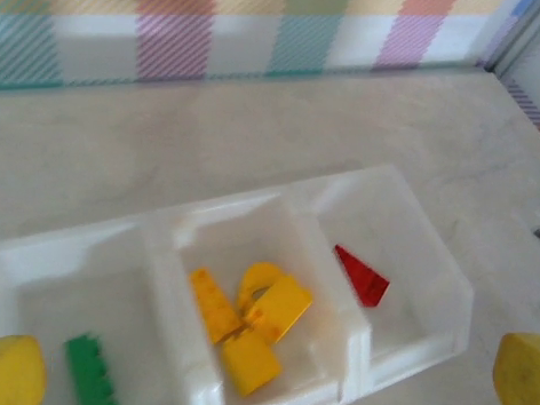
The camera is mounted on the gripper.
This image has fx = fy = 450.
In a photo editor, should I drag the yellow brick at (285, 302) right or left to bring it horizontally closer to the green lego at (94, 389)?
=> left
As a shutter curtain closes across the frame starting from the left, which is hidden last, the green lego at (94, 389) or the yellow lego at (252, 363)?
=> the yellow lego
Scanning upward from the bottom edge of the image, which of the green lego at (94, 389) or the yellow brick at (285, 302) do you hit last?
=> the yellow brick
